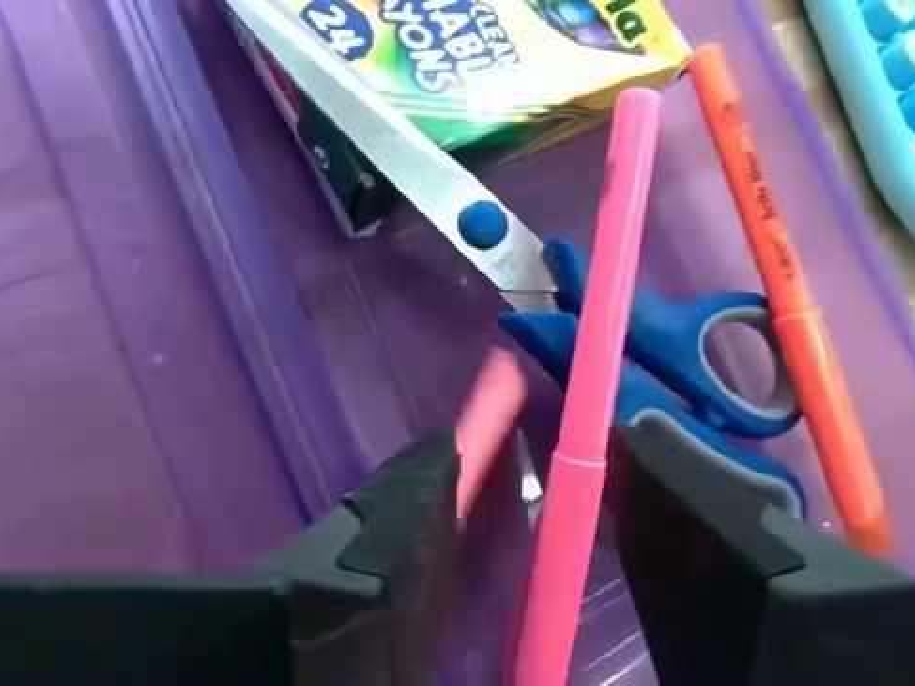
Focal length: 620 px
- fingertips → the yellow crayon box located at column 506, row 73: 3 inches
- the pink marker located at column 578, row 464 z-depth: 4 inches
